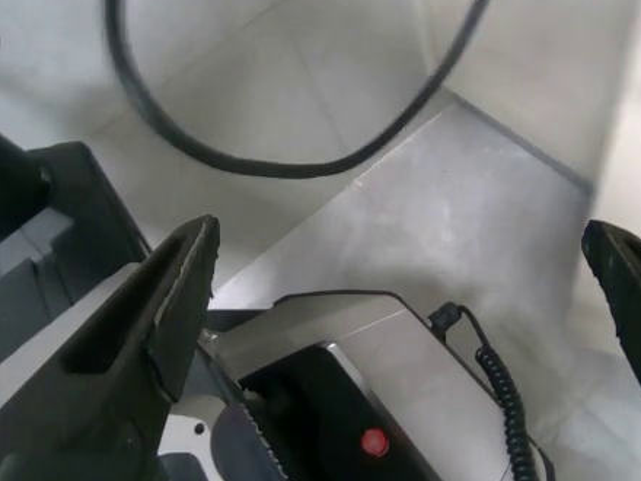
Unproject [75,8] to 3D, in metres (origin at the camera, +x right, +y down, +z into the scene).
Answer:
(-0.257, -0.245, 0.532)

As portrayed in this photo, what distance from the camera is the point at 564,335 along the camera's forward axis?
0.678 meters

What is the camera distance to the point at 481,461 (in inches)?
25.92

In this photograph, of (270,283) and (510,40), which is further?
(270,283)

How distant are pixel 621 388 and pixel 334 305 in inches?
16.78

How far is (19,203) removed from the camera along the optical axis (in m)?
0.621

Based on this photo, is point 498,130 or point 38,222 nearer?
point 38,222

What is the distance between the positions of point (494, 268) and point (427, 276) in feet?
0.379

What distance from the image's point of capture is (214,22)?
59.1 centimetres

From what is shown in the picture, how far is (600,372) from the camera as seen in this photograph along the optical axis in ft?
2.074

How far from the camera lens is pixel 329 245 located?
94.3cm

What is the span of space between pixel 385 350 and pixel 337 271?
0.721 feet

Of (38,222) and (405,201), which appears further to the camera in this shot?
(405,201)

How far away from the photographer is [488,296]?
0.756 meters

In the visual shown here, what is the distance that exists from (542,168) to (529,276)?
203 mm

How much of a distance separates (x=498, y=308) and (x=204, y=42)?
22.45 inches

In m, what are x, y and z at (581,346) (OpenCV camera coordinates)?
(0.388, 0.157, 0.667)

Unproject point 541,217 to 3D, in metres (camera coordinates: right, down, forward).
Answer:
(0.374, -0.038, 0.772)

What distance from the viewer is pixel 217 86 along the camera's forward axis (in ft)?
2.142

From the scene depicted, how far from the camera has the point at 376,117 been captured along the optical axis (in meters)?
0.813

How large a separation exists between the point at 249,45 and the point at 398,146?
403 mm
